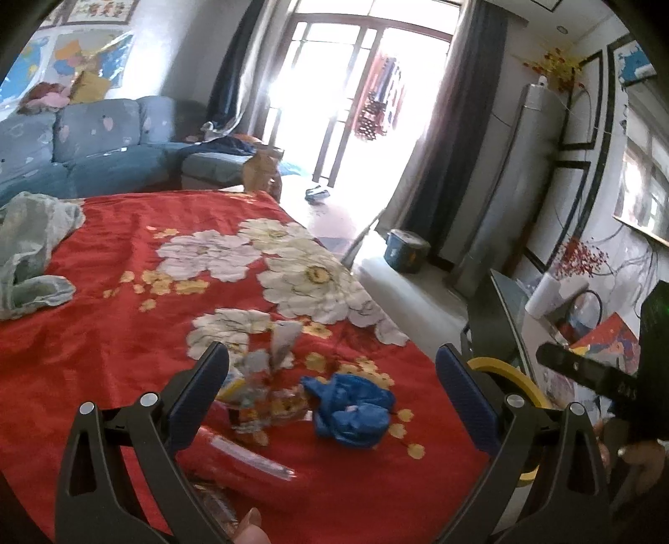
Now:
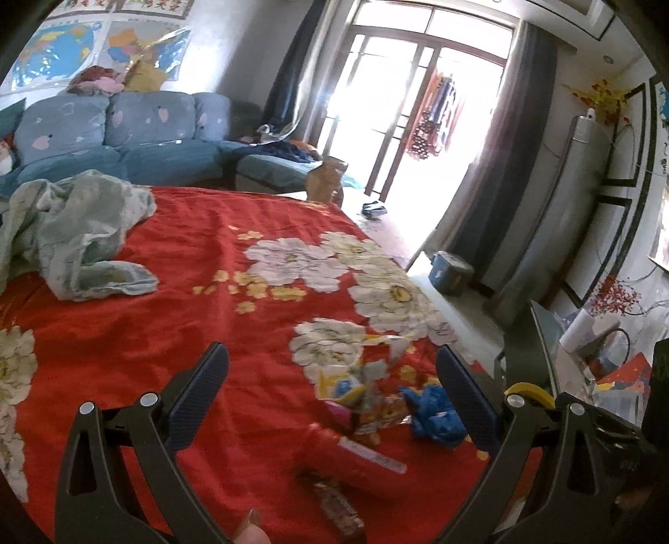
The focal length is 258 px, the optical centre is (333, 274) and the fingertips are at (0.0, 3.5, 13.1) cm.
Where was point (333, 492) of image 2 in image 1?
[214, 495]
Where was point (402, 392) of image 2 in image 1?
[303, 384]
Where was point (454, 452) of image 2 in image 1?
[374, 452]
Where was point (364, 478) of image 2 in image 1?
[241, 483]
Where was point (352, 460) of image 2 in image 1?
[226, 463]
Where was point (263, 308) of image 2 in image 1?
[164, 304]
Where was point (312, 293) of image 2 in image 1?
[217, 283]
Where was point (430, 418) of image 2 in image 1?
[334, 413]
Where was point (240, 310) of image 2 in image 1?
[142, 308]
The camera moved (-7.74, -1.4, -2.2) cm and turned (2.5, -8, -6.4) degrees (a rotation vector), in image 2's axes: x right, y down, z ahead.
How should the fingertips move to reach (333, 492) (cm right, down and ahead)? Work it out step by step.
Match in image 1: (214, 495)
Lens distortion: too large to triangulate
Depth ~ 13.3 cm
Right of the camera ~ 0.0 cm
Down from the camera ~ 15.3 cm
Offset = (right, down, depth) - fingertips = (0.0, 15.3, 13.3) - (0.0, 3.5, 13.1) = (0.0, 11.8, 0.2) cm
Between the fingers? no
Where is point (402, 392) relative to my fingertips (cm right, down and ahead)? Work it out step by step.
Match in image 1: (303, 384)
Lens distortion: too large to triangulate
Depth ~ 23.2 cm
Right of the camera ~ 7.0 cm
Down from the camera ~ 11.8 cm
Offset = (right, down, depth) - fingertips = (7.0, 11.8, 23.2) - (0.0, 3.5, 13.1) = (7.0, 8.3, 10.1) cm
Between the fingers? no
